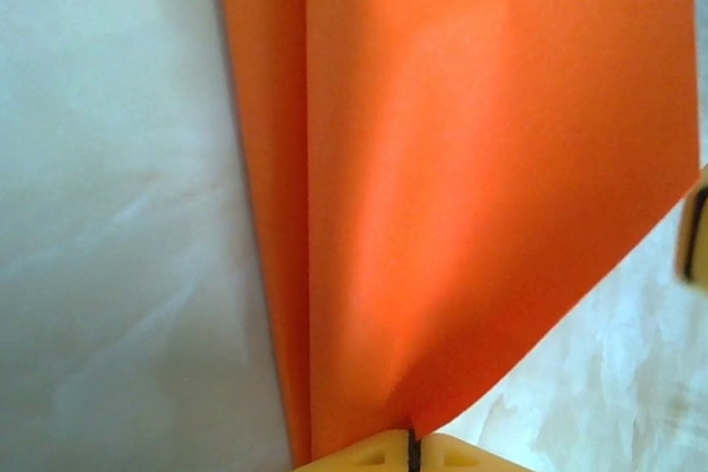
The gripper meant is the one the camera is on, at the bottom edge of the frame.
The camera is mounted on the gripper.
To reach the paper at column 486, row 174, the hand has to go right.
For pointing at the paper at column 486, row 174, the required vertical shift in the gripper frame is up.
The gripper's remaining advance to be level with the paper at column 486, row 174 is 0.023 m.
